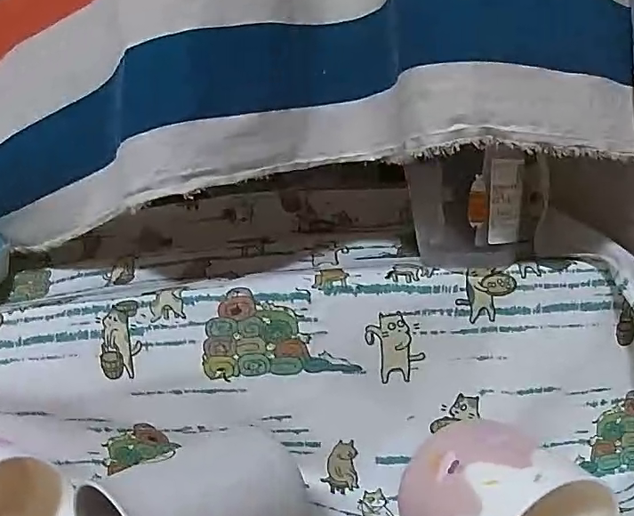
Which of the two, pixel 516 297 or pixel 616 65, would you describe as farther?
pixel 516 297

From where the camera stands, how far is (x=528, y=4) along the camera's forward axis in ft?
0.994

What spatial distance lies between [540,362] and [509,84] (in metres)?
0.204

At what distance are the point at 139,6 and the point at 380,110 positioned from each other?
189 mm

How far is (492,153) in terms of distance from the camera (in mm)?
353

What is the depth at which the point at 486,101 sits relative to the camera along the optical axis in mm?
303

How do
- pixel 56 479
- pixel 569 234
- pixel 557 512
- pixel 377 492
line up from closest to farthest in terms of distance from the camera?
pixel 557 512 → pixel 56 479 → pixel 377 492 → pixel 569 234

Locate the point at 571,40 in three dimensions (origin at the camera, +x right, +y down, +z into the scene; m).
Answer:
(0.155, -0.149, 0.308)

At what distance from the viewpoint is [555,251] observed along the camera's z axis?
0.400 metres

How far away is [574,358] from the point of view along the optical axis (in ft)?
1.231

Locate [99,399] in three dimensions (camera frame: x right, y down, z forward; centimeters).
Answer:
(-16.6, 9.8, 37.8)

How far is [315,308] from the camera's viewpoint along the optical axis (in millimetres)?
377

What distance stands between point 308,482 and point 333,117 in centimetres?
26.9

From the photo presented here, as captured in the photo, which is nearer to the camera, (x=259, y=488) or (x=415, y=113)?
(x=259, y=488)

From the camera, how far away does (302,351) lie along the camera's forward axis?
0.378 m

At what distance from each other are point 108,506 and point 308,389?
16.7cm

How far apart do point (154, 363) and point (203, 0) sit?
256mm

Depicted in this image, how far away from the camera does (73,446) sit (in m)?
0.387

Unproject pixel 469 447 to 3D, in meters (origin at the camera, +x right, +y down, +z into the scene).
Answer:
(0.072, 0.089, 0.242)

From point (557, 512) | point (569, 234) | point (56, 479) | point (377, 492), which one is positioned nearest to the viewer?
point (557, 512)

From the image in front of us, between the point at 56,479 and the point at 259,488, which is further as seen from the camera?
the point at 56,479

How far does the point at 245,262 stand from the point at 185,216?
0.116 meters

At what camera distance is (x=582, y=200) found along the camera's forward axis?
451 millimetres
